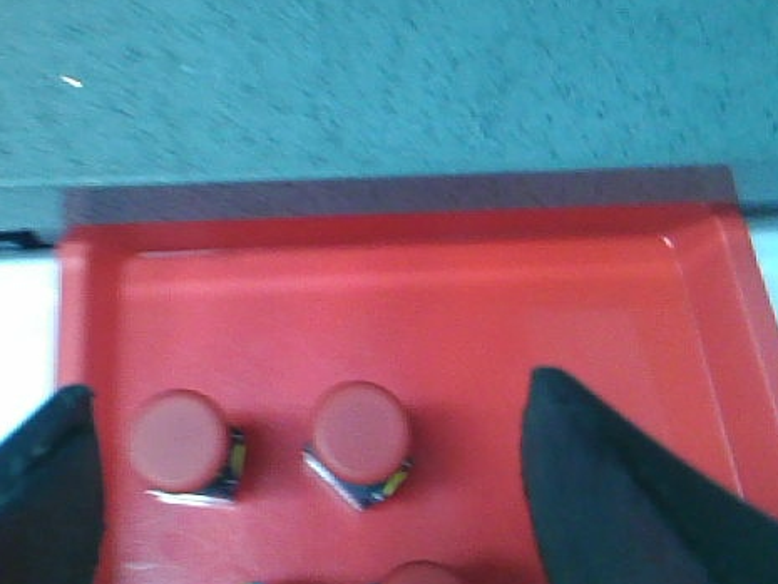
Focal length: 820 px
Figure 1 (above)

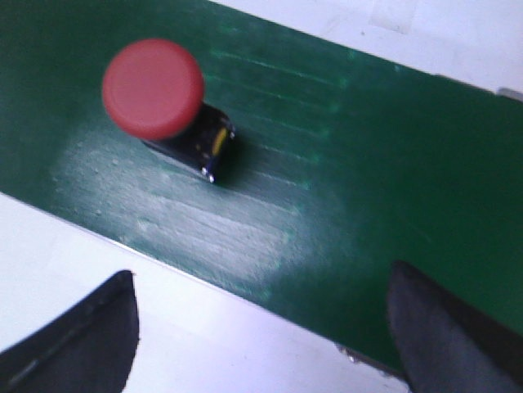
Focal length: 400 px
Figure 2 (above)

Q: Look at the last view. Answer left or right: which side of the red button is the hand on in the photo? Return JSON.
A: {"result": "right"}
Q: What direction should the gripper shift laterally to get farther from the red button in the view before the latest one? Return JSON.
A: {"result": "right"}
